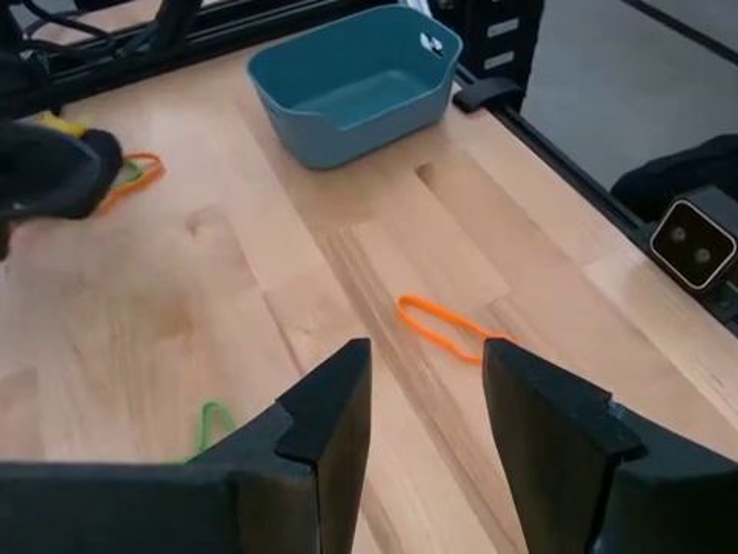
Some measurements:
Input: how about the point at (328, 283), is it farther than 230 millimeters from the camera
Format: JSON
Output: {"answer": true}
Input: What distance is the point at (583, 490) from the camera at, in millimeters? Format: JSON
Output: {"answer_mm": 64}
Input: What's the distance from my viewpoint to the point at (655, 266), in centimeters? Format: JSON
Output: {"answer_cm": 31.0}
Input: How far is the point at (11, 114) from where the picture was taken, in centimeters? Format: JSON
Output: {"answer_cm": 45.7}
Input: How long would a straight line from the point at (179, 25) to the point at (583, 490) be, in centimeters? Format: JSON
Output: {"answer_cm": 52.8}
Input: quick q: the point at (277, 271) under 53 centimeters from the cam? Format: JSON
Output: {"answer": true}
